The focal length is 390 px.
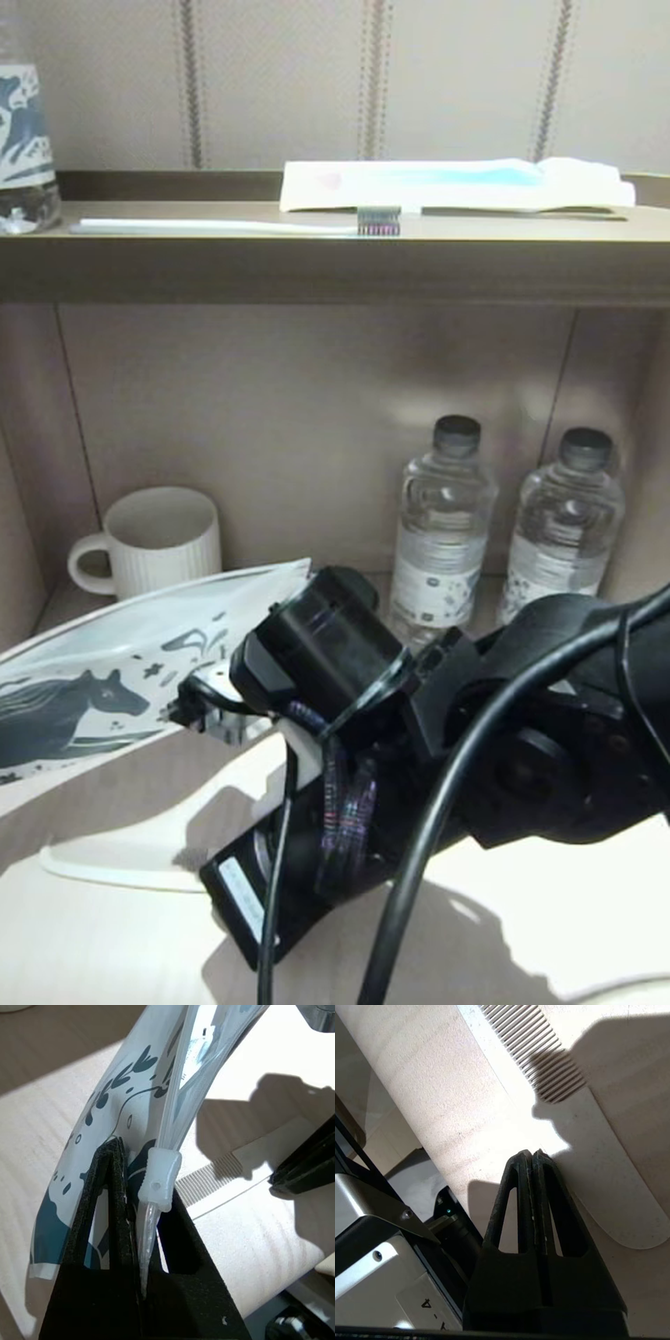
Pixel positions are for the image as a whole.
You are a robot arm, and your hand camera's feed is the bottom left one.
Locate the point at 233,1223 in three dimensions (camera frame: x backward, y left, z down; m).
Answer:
(-0.265, -0.041, 0.033)

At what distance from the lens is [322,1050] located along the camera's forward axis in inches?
13.17

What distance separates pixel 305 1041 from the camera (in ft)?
1.097

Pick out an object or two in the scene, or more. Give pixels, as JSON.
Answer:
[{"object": "white zip slider", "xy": [160, 1180]}]

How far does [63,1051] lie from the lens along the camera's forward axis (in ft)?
0.917

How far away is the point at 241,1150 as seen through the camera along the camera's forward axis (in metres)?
0.284

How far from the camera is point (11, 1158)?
241 millimetres

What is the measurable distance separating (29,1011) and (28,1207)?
0.159 metres

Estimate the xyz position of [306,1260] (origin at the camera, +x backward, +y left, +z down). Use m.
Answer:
(-0.278, -0.089, 0.058)

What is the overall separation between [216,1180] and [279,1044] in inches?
5.21

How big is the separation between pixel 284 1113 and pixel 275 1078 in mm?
30

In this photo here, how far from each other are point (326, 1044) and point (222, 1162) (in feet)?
0.472

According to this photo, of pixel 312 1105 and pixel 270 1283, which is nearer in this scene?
pixel 270 1283

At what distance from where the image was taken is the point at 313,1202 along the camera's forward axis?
286 millimetres

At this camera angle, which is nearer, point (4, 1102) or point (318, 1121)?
point (4, 1102)

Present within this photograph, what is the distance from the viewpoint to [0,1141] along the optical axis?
0.798ft

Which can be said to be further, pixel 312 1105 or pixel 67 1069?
pixel 312 1105

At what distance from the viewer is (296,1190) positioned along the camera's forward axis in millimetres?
270
